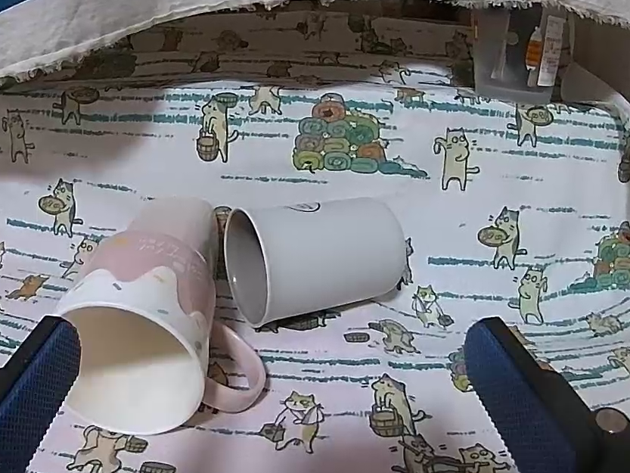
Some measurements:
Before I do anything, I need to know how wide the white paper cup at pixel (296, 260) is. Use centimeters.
7.1 centimeters
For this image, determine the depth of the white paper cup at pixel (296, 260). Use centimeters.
28.4 centimeters
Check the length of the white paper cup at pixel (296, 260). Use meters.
0.132 meters
